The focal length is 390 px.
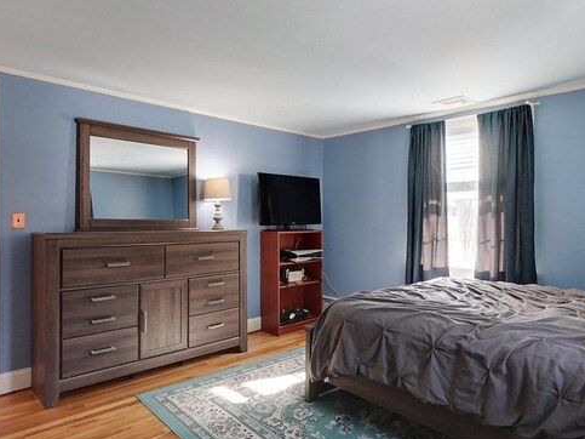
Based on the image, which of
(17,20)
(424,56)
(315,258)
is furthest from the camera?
(315,258)

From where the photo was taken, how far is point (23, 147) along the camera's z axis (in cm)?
290

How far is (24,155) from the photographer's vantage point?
9.53 ft

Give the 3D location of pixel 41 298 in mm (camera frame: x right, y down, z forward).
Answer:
(-1688, 535, 2669)

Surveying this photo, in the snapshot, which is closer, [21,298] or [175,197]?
[21,298]

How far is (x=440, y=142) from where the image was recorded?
3916 millimetres

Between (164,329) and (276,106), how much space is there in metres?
2.24

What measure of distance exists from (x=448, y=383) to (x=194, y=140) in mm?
3039

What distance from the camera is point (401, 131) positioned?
4311 mm

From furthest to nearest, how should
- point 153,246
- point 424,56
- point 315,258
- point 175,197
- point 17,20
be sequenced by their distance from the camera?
point 315,258 > point 175,197 > point 153,246 > point 424,56 > point 17,20

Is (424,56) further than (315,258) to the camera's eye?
No

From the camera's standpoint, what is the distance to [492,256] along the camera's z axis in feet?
11.4

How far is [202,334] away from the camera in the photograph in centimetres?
334

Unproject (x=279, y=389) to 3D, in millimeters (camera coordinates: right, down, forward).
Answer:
(-92, 1214, 2766)

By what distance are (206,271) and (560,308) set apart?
258 centimetres

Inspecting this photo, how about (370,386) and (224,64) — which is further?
(224,64)

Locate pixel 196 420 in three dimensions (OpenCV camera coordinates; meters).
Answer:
(-0.58, 1.21, 2.36)

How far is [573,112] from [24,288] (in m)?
4.50

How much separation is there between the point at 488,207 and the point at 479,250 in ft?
1.32

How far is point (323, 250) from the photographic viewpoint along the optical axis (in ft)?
16.6

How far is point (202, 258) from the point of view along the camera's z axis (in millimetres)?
3349

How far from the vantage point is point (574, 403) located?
1.44m

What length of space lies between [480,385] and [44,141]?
3.28m
